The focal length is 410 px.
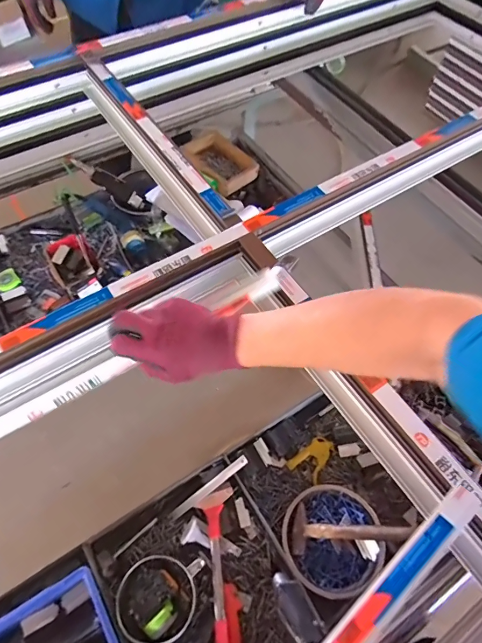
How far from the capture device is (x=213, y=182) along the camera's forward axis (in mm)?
1275

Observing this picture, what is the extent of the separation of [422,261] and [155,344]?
0.932 m

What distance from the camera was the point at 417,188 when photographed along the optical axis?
1.035 meters

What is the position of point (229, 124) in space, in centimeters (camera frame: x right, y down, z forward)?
(-4.3, -73.3, 151.7)

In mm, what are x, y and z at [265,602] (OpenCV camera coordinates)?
(51, 582, 844)

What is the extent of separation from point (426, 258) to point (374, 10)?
0.848m

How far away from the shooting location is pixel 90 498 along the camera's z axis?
1.322 meters

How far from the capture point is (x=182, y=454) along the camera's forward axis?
4.777 feet

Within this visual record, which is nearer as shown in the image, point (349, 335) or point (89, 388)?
point (349, 335)

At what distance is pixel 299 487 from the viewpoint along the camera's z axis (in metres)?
0.953

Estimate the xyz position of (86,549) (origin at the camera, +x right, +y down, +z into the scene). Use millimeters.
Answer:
(-315, 463, 829)

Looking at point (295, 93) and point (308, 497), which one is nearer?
point (308, 497)

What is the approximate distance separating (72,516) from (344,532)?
0.889 metres

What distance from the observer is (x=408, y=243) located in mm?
1143

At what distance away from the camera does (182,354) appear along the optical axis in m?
0.480

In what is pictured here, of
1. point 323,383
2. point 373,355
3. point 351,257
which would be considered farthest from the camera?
point 351,257

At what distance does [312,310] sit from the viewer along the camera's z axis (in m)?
0.448

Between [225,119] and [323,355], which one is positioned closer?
[323,355]

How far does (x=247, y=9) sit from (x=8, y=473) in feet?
4.669

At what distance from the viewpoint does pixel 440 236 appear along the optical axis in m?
1.054

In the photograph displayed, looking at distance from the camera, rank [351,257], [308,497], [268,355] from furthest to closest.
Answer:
[351,257] → [308,497] → [268,355]

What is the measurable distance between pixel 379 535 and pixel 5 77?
1.189 m

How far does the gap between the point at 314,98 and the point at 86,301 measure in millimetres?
1051
